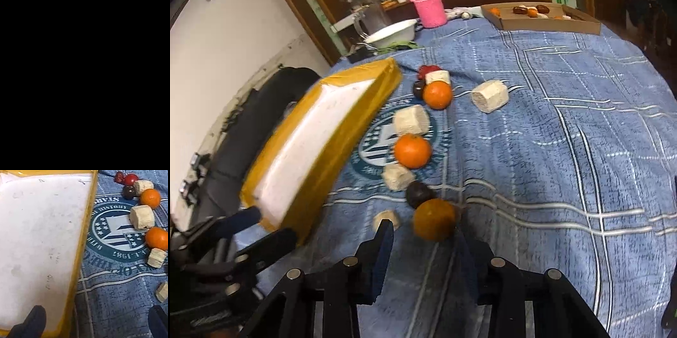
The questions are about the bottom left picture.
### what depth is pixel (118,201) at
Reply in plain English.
From the lens, pixel (118,201) is about 27.8 centimetres away.

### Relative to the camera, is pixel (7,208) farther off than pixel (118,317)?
Yes

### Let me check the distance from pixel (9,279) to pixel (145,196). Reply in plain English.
Going straight from pixel (9,279) to pixel (145,196) covers 23.0 centimetres.

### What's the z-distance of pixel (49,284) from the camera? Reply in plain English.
Along the camera's viewing axis, pixel (49,284) is 19.7 centimetres out.

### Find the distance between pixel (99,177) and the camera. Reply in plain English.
The depth at pixel (99,177) is 32.4 centimetres.

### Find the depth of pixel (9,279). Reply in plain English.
The distance between the lens and pixel (9,279) is 20.4 centimetres.

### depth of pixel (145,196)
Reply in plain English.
Pixel (145,196) has a depth from the camera of 24.6 centimetres.

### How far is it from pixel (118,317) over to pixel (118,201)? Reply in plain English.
The segment joining pixel (118,317) and pixel (118,201) has a length of 19.3 centimetres.

